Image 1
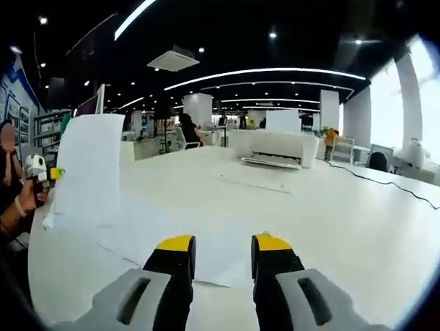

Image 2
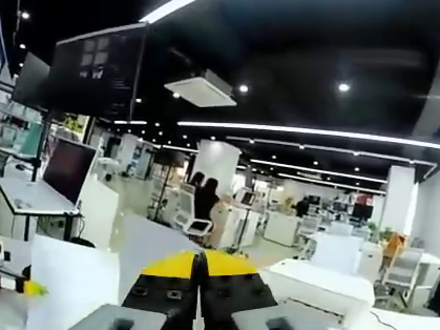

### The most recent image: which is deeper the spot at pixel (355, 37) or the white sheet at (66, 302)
the spot at pixel (355, 37)

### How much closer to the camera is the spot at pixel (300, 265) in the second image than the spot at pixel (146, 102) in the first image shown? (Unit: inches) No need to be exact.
158 inches

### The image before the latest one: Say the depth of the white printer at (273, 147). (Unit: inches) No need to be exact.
27 inches

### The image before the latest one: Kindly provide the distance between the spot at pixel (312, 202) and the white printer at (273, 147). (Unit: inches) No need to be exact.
16 inches

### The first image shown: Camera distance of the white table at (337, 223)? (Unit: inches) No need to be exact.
9 inches

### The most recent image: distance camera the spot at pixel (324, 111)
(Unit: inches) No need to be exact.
140 inches

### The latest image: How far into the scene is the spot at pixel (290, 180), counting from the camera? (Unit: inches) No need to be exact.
238 inches

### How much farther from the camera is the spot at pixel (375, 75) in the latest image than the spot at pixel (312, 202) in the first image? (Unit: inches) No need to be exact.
77 inches

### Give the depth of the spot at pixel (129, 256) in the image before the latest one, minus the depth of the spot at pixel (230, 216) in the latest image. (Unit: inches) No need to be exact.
-139 inches

